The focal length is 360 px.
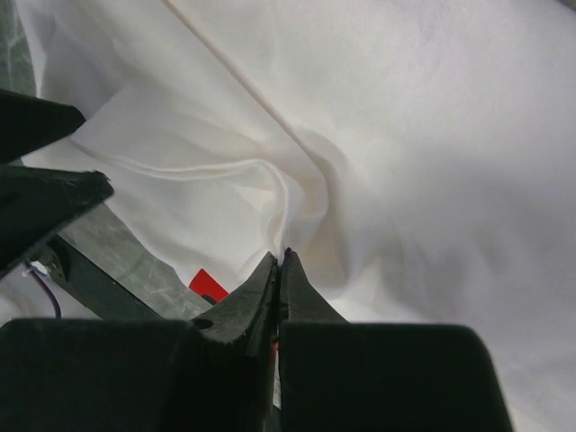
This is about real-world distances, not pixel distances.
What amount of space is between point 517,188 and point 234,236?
143 millimetres

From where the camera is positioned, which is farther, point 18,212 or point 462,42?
point 18,212

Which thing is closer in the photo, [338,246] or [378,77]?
[378,77]

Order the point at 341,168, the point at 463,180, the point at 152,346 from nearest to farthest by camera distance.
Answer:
the point at 152,346 < the point at 463,180 < the point at 341,168

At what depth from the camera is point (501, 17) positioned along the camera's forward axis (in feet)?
0.322

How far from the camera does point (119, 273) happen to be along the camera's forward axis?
1.165 ft

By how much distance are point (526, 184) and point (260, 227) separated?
12.1 cm

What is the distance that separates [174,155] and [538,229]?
0.168 m

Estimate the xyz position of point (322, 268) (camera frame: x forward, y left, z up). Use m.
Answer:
(0.177, -0.014, -0.027)

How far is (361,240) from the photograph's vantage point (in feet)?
0.528

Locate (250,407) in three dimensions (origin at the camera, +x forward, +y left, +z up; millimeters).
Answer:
(66, 8, -36)

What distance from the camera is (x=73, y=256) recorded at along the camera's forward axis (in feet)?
1.296

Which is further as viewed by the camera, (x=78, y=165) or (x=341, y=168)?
(x=78, y=165)

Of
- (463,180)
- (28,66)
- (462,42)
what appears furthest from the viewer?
(28,66)

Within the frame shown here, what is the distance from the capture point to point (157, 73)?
0.171 meters

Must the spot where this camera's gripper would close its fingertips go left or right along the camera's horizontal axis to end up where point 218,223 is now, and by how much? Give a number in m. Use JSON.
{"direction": "left", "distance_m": 0.040}

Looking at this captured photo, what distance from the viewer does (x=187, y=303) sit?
311mm

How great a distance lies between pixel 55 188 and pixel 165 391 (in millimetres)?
149

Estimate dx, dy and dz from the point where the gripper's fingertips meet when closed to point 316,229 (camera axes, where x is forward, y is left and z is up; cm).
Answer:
(1.7, -1.5, 1.1)

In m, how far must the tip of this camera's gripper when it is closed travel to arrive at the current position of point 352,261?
0.038

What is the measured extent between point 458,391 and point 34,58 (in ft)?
0.907

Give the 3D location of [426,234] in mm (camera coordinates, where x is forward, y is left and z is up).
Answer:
(144, -53, -8)

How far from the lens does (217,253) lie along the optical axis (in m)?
0.221

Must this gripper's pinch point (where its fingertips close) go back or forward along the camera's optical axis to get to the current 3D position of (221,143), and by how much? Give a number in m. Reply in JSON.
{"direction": "forward", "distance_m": 0.023}

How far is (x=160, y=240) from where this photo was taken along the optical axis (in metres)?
0.238

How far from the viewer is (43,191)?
0.144 metres

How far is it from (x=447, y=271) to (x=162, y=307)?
28.5 cm
